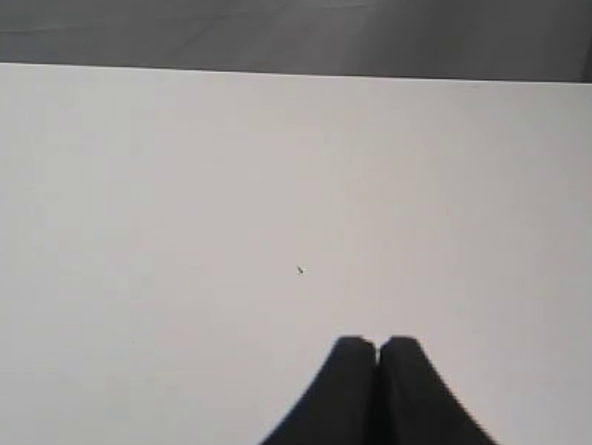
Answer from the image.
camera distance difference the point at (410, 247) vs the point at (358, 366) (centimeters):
35
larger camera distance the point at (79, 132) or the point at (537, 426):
point at (79, 132)
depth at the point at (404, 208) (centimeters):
49
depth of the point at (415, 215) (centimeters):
48
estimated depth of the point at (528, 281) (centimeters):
42
